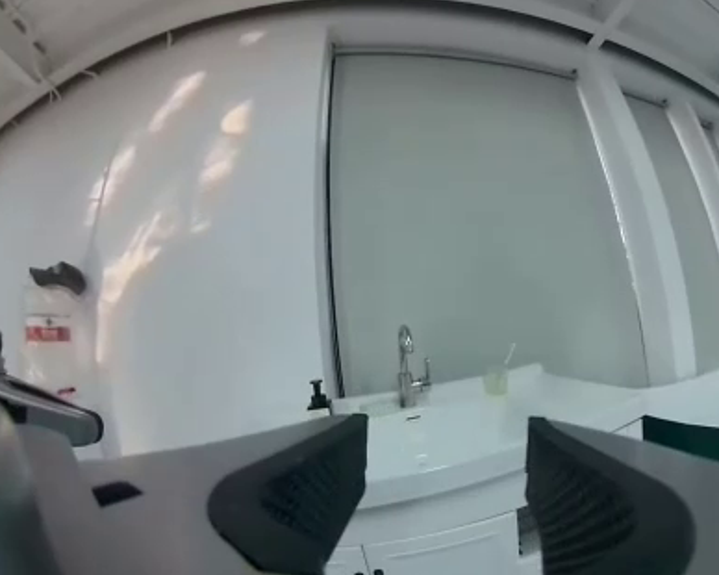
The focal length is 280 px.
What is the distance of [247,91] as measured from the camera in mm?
1182

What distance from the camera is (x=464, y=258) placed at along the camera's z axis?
3.643 feet

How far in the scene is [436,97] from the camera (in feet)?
4.246

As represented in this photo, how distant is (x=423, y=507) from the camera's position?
407 mm

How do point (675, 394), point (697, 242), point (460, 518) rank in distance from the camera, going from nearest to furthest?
point (460, 518), point (675, 394), point (697, 242)

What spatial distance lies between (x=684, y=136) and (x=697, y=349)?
1.809 m

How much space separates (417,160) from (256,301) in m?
0.906

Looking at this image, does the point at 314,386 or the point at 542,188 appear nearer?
the point at 314,386

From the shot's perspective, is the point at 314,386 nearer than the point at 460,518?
No

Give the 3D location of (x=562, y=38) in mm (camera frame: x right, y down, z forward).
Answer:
(1205, -1725, 1147)

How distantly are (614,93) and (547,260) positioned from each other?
1.341 metres

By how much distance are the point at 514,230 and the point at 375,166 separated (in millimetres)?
707

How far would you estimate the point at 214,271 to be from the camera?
1.023 metres

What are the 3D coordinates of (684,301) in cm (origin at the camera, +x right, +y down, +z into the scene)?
(163.2, 8.2, 80.3)

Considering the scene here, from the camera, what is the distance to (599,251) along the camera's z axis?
1.079 meters

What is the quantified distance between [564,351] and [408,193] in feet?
3.313

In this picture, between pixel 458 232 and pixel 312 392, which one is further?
pixel 458 232

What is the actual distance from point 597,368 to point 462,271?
0.831m

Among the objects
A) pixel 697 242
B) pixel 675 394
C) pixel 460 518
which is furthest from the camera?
pixel 697 242

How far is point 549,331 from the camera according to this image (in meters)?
1.025

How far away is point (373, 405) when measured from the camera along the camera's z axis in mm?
827

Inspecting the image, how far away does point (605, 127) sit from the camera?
112.5 centimetres

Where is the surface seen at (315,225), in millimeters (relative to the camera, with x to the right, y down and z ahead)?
(-162, -223, 1039)
